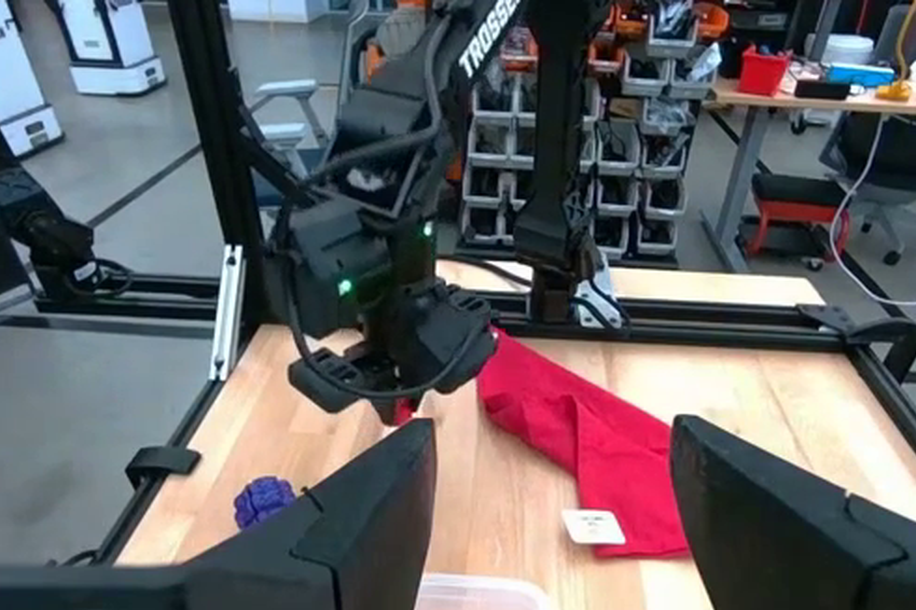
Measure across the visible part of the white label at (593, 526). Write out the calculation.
Real size ≈ 4.8 cm
Endpoints: (566, 526), (620, 526)
Apparent size = 620 - 566 = 54 px
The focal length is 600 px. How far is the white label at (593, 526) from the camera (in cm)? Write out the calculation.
Depth = focal length × real size / apparent size = 600 × 4.8 / 54 = 53.3 cm
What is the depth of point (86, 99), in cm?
424.1
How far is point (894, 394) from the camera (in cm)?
64.9
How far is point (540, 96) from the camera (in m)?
0.576
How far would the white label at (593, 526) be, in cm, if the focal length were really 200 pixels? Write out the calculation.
Depth = focal length × real size / apparent size = 200 × 4.8 / 54 = 17.8 cm
